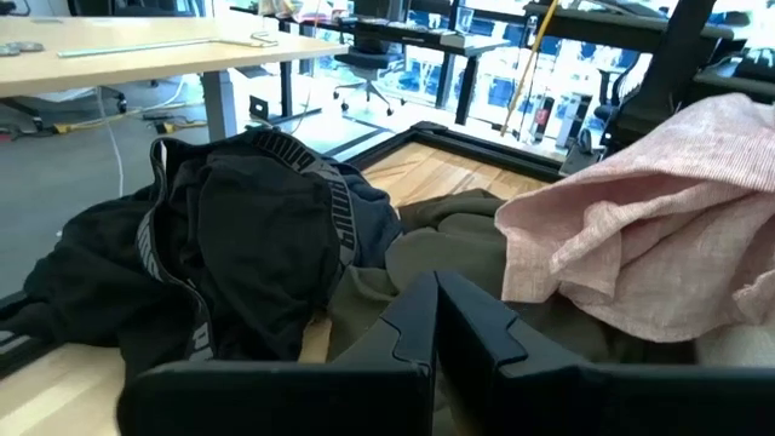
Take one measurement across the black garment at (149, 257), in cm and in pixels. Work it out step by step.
True size ≈ 28.3 cm
Endpoints: (33, 270), (358, 235)
Apparent size = √((358 - 33)² + (270 - 235)²) = 327 px
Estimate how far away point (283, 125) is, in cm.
297.8
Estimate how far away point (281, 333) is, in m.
0.281
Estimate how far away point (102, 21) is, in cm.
128.9
